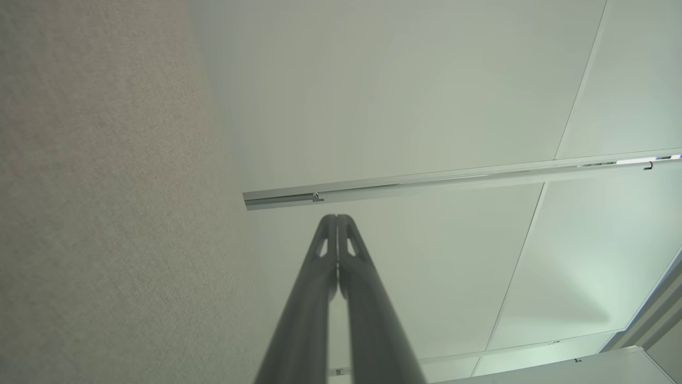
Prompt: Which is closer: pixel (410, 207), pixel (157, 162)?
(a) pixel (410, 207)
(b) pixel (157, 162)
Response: b

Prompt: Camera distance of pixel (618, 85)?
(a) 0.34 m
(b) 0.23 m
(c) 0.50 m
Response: c

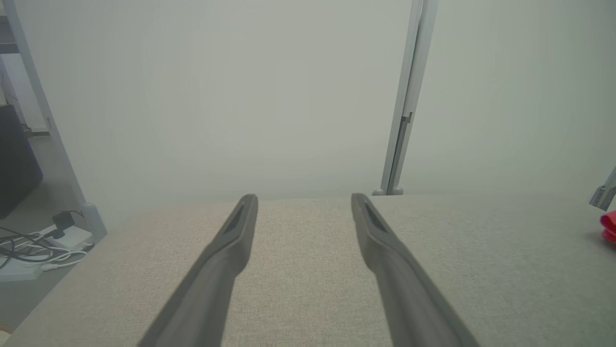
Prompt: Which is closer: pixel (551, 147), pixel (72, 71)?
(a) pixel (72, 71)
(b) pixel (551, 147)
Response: a

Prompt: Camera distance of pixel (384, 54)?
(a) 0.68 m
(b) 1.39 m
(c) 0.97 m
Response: a

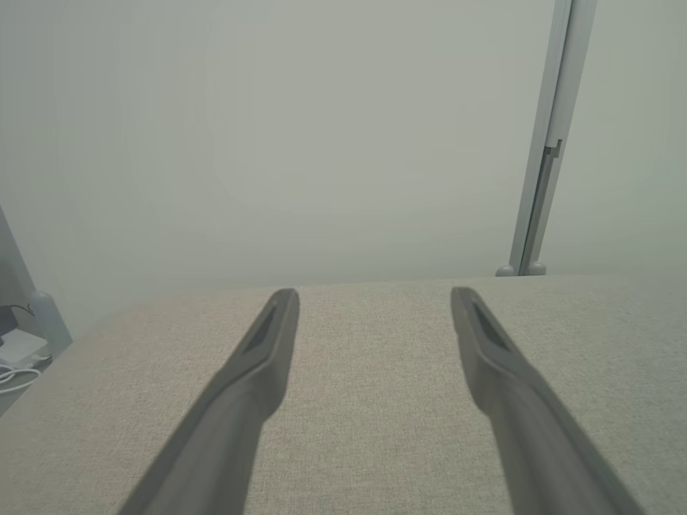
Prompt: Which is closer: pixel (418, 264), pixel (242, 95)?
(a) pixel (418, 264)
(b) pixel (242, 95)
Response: b

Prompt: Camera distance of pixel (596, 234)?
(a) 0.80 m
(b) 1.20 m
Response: a

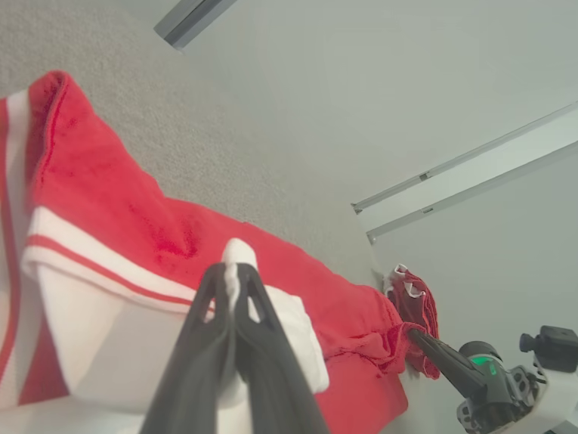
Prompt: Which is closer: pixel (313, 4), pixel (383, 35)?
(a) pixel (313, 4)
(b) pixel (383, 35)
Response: a

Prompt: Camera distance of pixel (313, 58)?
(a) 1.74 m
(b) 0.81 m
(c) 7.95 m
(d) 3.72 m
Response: b

